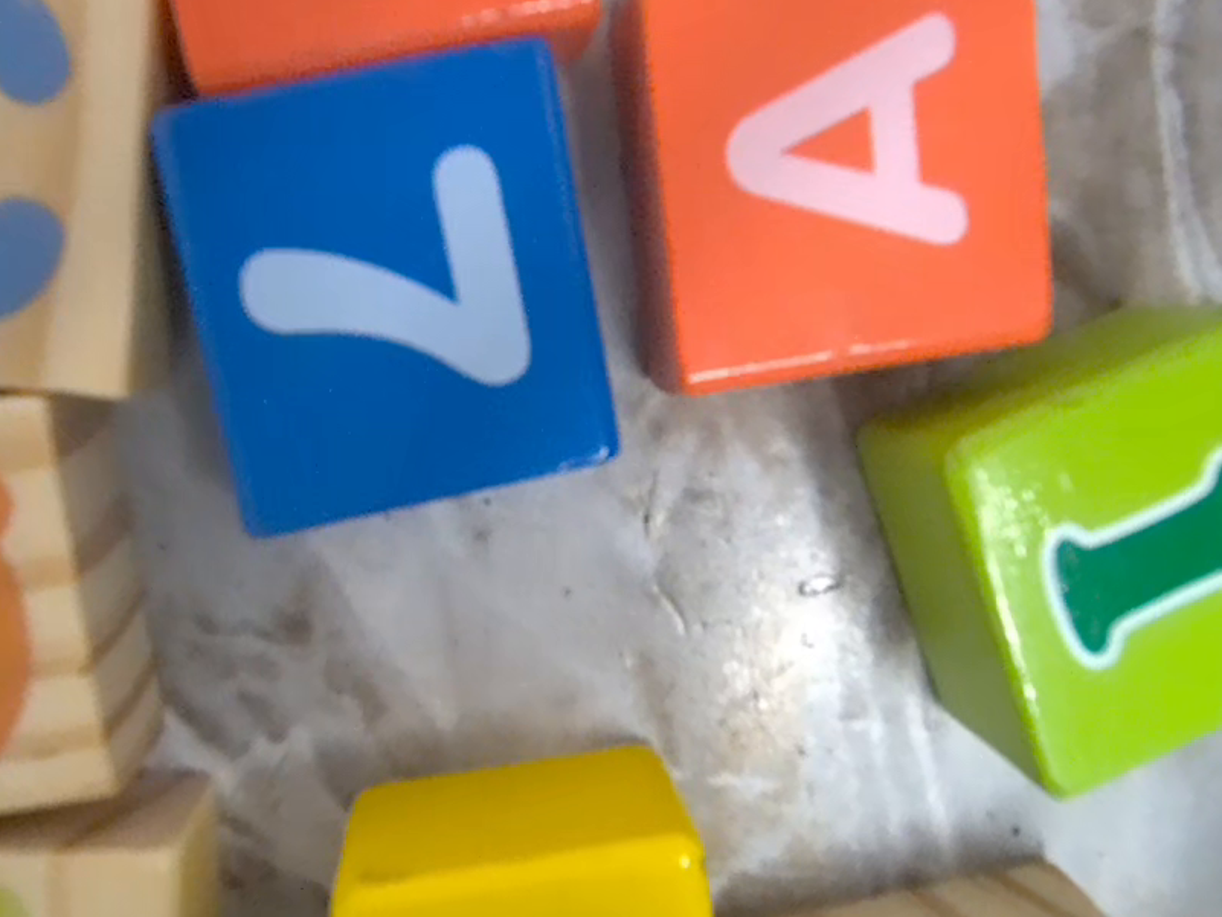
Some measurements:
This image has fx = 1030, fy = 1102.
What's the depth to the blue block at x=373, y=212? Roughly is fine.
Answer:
74 millimetres
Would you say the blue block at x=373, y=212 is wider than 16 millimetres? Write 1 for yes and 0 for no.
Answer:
1
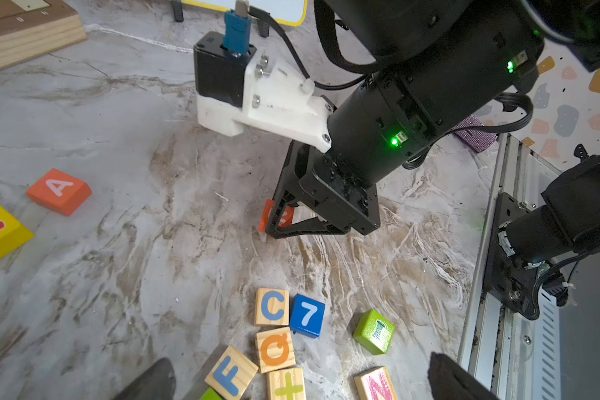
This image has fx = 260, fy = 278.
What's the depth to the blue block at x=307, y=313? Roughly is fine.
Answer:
239 millimetres
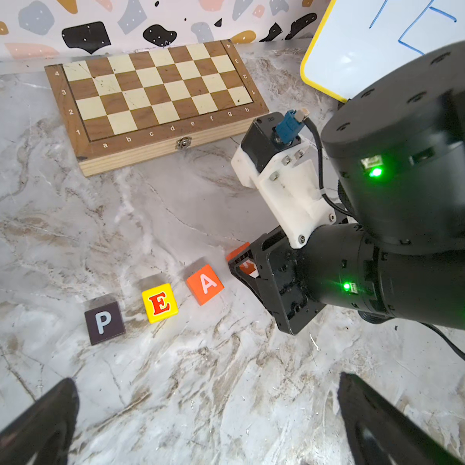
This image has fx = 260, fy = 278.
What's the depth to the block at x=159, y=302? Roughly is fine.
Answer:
250 millimetres
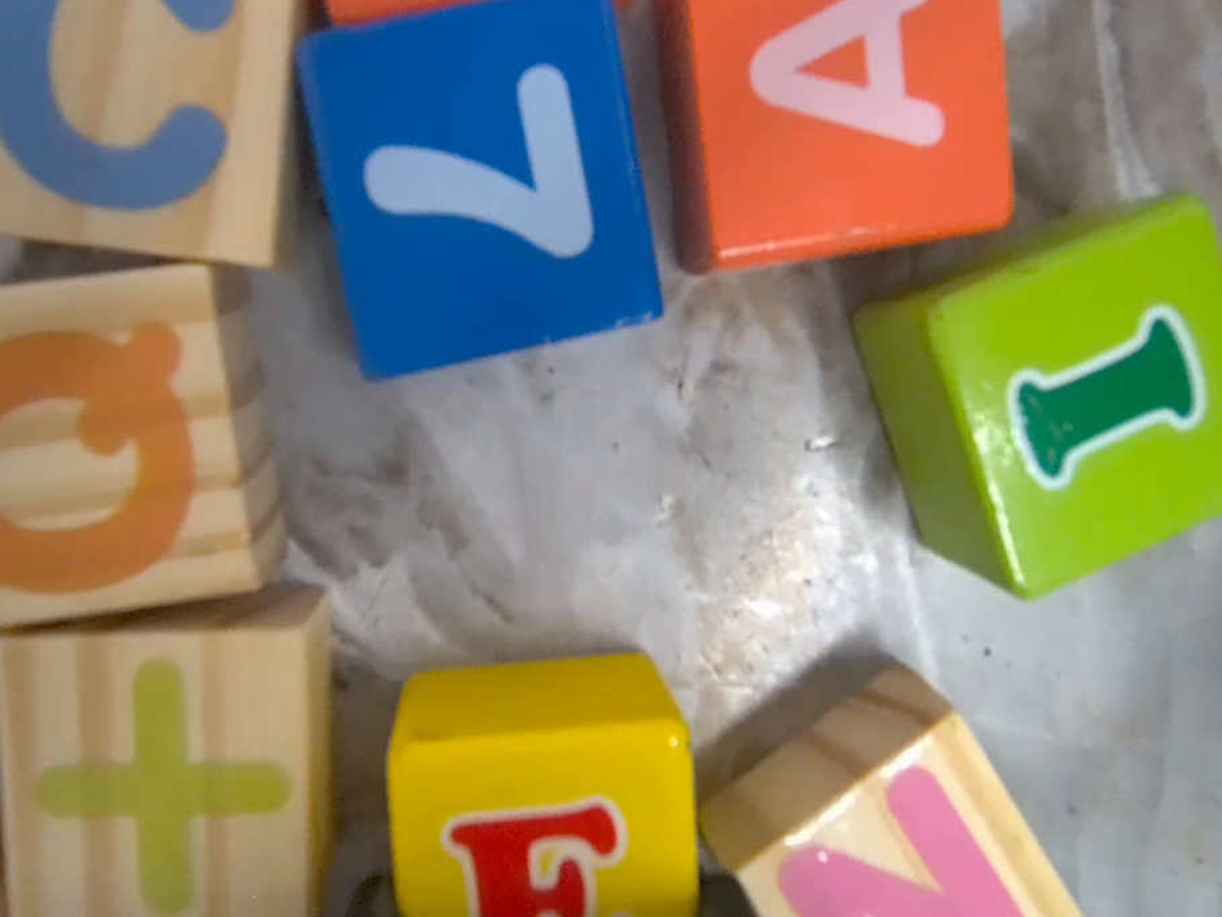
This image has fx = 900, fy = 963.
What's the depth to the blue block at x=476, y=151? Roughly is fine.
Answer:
82 millimetres
